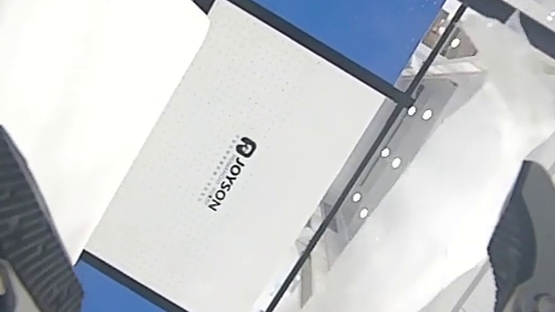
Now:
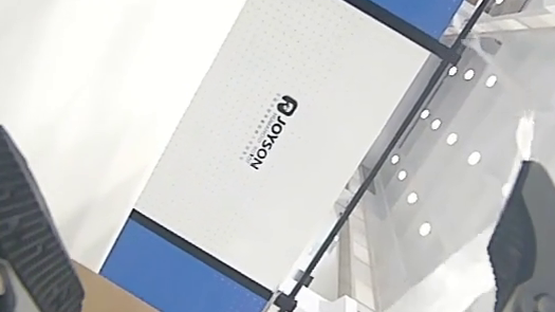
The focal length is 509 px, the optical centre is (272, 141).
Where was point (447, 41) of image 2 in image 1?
[402, 84]
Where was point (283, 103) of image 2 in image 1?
[242, 144]
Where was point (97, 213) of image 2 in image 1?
hidden
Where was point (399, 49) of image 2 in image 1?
[356, 90]
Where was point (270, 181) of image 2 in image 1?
[228, 222]
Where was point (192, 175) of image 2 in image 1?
[151, 216]
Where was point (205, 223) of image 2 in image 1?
[163, 265]
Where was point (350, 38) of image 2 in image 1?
[308, 81]
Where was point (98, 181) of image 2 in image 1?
hidden
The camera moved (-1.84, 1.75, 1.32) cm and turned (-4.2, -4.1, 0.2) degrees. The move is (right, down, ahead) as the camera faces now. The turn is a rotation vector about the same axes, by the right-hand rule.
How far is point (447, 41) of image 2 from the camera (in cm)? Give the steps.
Match in image 1: (402, 84)
Lens distortion: small
Corrected for the turn = (402, 84) rotated by (4.2, 4.1, -0.2) degrees = (443, 44)
Parallax in x = 443 − 447 = -4 px, too small to triangulate
Depth ≈ 237.6 cm
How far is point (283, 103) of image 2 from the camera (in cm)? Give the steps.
Match in image 1: (242, 144)
Lens distortion: small
Corrected for the turn = (242, 144) rotated by (4.2, 4.1, -0.2) degrees = (278, 107)
Parallax in x = 278 − 283 = -5 px, too small to triangulate
Depth ≈ 246.9 cm
